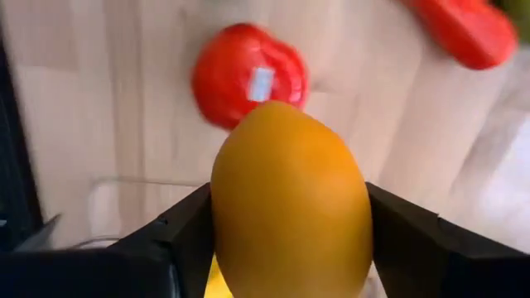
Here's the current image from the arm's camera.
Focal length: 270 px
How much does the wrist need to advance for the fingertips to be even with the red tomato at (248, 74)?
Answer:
Looks like 0.071 meters.
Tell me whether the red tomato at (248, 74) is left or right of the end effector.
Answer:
Hmm, left.
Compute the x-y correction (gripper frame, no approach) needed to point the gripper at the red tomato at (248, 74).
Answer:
Go 0.020 meters to the left and 0.041 meters up.
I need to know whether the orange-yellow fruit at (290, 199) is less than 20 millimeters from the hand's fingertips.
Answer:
No
